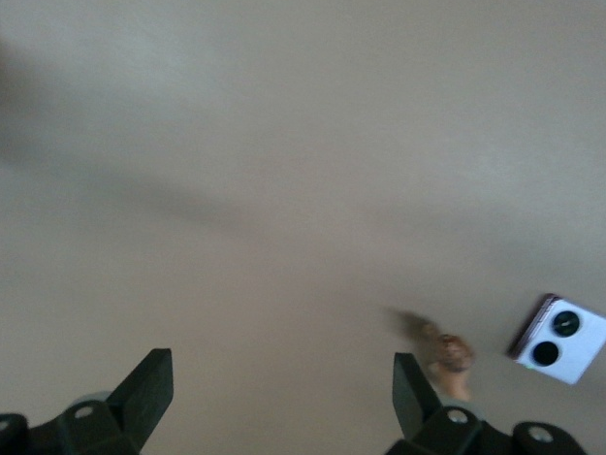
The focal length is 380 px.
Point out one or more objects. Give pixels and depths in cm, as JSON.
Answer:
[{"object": "lion", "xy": [445, 352], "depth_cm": 37.4}, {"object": "phone", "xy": [564, 337], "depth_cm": 40.0}]

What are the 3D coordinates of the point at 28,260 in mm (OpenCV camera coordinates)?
(-312, 38, 426)

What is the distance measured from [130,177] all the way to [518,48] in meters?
0.407

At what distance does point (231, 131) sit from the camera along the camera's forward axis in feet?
1.261

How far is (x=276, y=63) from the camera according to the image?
367 mm

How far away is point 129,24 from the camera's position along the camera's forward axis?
1.205 feet

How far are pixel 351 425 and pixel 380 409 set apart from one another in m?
0.041

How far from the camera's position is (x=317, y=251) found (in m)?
0.407

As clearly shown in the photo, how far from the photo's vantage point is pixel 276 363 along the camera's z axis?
0.439m

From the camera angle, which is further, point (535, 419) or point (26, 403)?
point (26, 403)

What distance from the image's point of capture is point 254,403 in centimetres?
45.2

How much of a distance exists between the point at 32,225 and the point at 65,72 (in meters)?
0.170

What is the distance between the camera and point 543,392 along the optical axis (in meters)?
0.430

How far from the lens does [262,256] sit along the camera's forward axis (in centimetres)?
41.1

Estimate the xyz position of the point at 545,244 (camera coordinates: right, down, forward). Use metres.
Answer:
(0.257, 0.019, 0.392)

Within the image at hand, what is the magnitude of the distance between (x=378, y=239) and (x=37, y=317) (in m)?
0.407

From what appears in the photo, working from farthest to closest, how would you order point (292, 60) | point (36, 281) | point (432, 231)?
1. point (36, 281)
2. point (432, 231)
3. point (292, 60)
